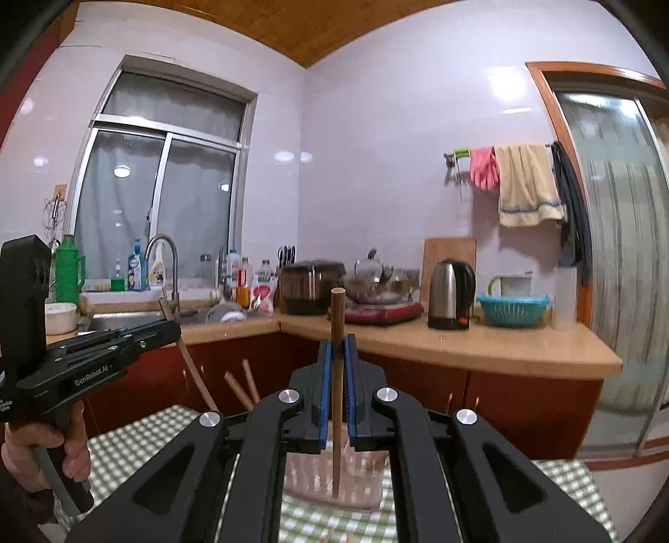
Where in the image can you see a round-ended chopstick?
[337,376]

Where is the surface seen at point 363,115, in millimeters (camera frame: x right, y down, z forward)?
(174, -1074, 1399)

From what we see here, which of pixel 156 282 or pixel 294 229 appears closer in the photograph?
pixel 156 282

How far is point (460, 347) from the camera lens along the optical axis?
22.87 inches

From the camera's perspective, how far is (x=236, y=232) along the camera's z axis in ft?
4.973

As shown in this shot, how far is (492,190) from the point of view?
0.948 metres

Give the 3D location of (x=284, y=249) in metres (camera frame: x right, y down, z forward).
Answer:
(-0.277, -0.168, 1.330)

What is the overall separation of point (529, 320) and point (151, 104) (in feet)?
7.710

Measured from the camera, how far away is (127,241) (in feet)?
3.502

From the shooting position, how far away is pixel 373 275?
3.022 feet

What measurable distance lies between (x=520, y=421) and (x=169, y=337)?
27.51 inches

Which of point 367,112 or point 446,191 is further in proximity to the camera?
point 367,112

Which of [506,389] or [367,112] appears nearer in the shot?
[506,389]

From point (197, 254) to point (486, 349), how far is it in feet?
5.140

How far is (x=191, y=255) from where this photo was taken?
1402 mm

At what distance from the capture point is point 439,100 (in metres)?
1.064

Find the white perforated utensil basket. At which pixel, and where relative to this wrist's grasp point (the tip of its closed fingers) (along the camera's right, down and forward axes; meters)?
[360, 472], offset (0.030, 0.220, 0.145)

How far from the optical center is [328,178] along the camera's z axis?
63.26 inches

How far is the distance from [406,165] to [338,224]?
1.801 feet
